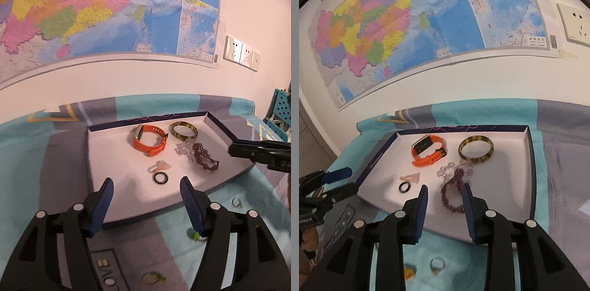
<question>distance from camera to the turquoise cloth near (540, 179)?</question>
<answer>about 0.153m</answer>
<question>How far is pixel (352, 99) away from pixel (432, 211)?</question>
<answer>about 0.582m</answer>
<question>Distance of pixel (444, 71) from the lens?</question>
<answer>about 0.285m</answer>
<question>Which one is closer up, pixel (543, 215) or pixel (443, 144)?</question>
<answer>pixel (543, 215)</answer>
